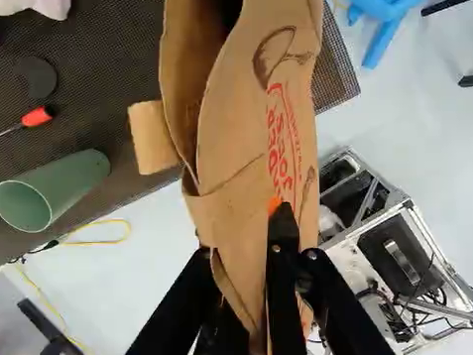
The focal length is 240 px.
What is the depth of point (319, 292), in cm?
11.1
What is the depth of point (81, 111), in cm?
45.9
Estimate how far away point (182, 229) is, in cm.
129.1
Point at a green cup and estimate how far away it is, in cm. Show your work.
Location: (30, 206)
Endpoints: (44, 166), (63, 213)
Apparent size = √((63 − 44)² + (213 − 166)²) = 51 px
Actual size ≈ 8.2 cm
Distance = focal length × actual size ÷ apparent size = 240 × 8.2 ÷ 51 = 38.6 cm
